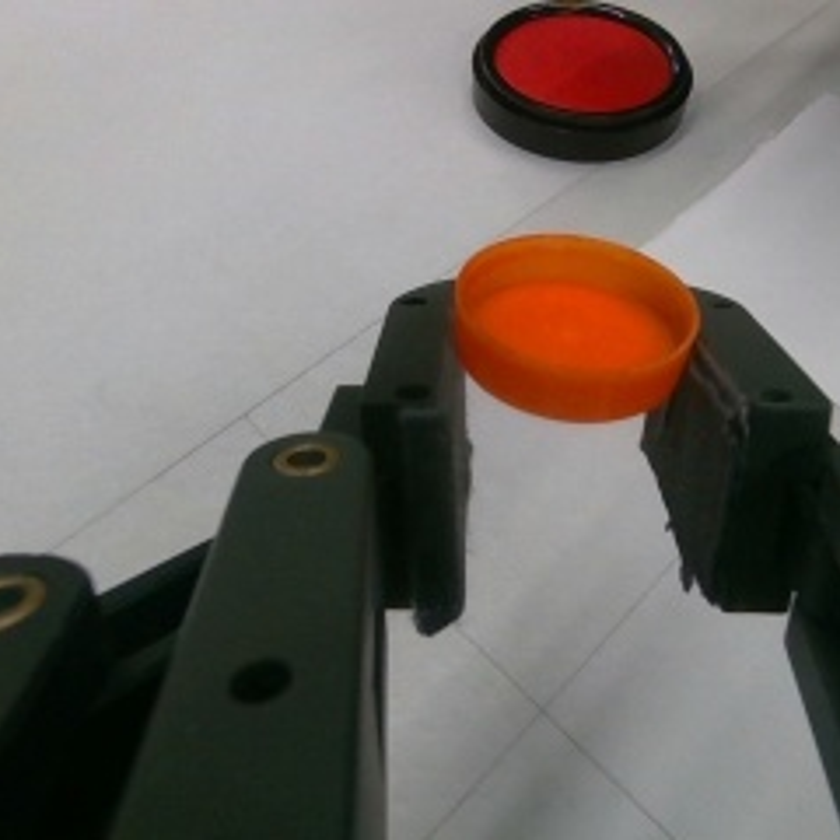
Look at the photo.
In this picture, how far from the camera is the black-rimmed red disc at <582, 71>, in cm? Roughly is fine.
23 centimeters
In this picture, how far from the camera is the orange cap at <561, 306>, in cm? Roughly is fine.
11 centimeters
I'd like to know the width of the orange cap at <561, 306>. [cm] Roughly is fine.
3 centimeters
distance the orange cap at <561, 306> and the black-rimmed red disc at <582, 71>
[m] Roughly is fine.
0.15 meters
